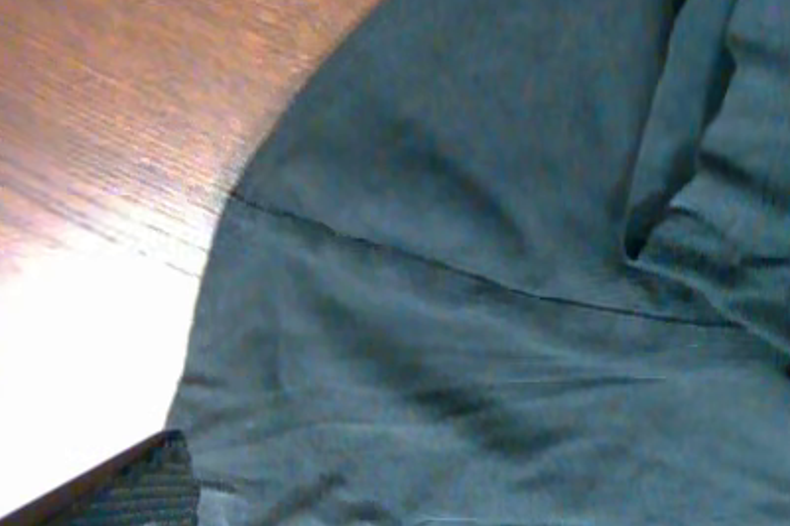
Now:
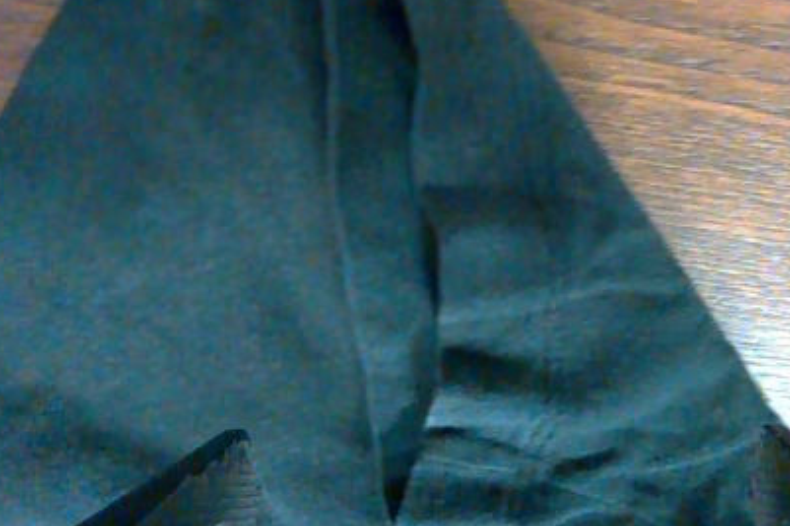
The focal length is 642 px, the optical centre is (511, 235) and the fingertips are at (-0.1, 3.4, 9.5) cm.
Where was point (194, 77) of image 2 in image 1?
out of view
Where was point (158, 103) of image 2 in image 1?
out of view
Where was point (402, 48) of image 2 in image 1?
out of view
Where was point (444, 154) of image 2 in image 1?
[752, 16]
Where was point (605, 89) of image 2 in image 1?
out of view
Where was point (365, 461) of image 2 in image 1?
[614, 224]
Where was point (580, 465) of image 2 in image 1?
[763, 261]
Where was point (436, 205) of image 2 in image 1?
[737, 48]
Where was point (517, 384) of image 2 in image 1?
[743, 190]
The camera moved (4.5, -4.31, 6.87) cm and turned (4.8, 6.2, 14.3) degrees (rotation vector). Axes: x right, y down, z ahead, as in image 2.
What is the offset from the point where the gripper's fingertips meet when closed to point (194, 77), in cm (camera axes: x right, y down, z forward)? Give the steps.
In image 1: out of view, so can't triangulate
Depth by eye ~ 12.8 cm
Right of the camera = (x - centre x) * depth / focal length = (194 - 511) * 12.8 / 642 = -6.3 cm
Down from the camera = (y - centre y) * depth / focal length = (77 - 235) * 12.8 / 642 = -3.2 cm
From the fingertips = (right, down, depth) - fingertips = (-6.3, -3.2, 12.8) - (-0.1, 3.4, 9.5) = (-6.2, -6.6, 3.3) cm
Between the fingers? no
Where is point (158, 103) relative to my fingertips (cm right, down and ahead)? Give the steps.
In image 1: out of view, so can't triangulate
Depth by eye ~ 12.9 cm
Right of the camera = (x - centre x) * depth / focal length = (158 - 511) * 12.9 / 642 = -7.1 cm
Down from the camera = (y - centre y) * depth / focal length = (103 - 235) * 12.9 / 642 = -2.7 cm
From the fingertips = (right, down, depth) - fingertips = (-7.1, -2.7, 12.9) - (-0.1, 3.4, 9.5) = (-7.0, -6.1, 3.4) cm
Between the fingers? no
